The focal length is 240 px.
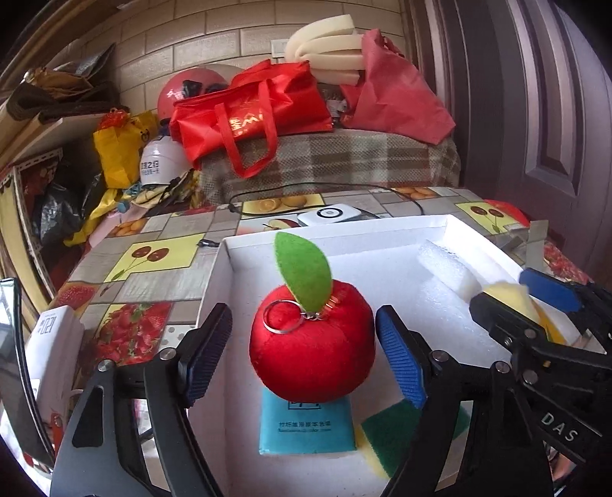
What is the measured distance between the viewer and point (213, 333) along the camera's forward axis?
8.8 centimetres

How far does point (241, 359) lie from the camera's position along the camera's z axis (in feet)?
0.53

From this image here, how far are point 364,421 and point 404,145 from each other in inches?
23.11

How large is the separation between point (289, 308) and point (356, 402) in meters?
0.09

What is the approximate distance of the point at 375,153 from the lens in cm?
53.2

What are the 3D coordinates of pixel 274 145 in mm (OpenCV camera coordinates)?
(-61, -223, 465)

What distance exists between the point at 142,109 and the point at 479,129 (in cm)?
119.6

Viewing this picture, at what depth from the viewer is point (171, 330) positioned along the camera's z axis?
190 mm

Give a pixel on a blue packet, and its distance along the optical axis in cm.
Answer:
(306, 428), 9.2 cm

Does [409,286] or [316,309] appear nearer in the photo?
[316,309]

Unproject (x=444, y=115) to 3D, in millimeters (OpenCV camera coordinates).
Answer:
(359, -344, 450)

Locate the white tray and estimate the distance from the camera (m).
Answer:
[267,239], 0.250 m

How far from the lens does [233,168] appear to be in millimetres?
513

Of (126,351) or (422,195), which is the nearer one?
(126,351)

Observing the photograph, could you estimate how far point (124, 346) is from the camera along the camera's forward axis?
0.17m

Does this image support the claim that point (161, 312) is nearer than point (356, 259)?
Yes

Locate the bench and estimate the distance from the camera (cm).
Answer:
(160, 283), 25.4 cm

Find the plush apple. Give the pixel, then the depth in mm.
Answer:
(311, 340), 94 mm

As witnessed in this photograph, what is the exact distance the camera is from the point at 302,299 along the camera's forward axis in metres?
0.10

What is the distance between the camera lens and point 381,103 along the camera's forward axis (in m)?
0.47

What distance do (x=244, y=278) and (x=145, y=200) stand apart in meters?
0.54
